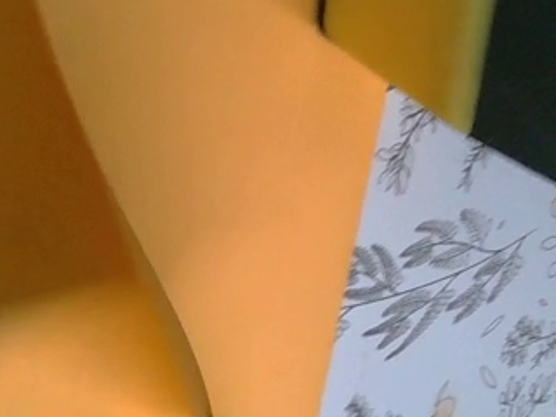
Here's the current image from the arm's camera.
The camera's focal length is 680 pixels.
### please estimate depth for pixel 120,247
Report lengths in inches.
approximately 4.6 in

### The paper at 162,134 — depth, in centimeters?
approximately 11.7 cm

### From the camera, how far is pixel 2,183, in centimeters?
approximately 10.0 cm

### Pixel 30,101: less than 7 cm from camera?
no

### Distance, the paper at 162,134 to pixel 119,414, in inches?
approximately 2.1 in

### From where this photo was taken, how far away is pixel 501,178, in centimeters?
approximately 19.6 cm

